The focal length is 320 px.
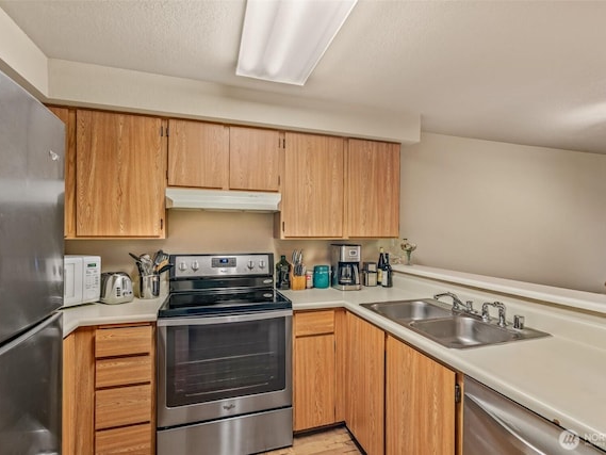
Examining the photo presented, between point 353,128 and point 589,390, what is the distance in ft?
6.74

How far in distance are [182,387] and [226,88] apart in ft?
6.28

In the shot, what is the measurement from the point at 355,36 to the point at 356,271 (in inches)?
65.3

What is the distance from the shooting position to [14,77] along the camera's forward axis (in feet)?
5.47

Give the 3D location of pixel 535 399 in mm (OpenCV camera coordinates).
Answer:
(681, 502, 899)

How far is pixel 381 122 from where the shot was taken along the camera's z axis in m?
2.55

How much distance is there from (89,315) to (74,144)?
1052 mm

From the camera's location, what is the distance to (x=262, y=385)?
6.51ft

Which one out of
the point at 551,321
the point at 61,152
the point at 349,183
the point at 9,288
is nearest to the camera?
the point at 9,288

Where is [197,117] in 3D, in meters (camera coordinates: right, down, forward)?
(-0.71, -0.75, 2.19)

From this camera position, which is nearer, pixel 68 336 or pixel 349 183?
pixel 68 336

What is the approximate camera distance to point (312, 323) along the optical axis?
2.14 meters

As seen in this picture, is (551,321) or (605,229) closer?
(551,321)

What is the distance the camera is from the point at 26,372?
860 mm

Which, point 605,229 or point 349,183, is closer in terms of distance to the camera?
point 349,183

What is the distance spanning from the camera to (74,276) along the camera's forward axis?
6.41 feet

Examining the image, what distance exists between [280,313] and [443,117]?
2171 millimetres

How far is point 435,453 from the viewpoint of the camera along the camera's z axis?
1.28m

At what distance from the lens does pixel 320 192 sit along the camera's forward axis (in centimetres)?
250

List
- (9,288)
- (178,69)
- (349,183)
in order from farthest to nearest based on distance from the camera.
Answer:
(349,183) > (178,69) > (9,288)

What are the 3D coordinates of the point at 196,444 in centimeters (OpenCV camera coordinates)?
(-61, 126, 186)

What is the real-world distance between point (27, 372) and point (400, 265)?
2458 mm

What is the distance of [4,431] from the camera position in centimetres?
76
